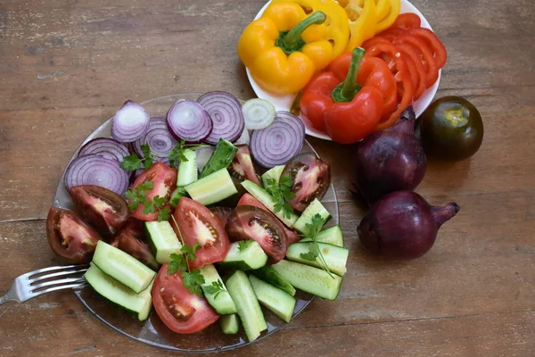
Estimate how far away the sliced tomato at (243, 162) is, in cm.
84.2
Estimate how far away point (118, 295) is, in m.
0.785
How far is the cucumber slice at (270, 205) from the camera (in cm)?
82.5
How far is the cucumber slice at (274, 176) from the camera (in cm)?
84.1
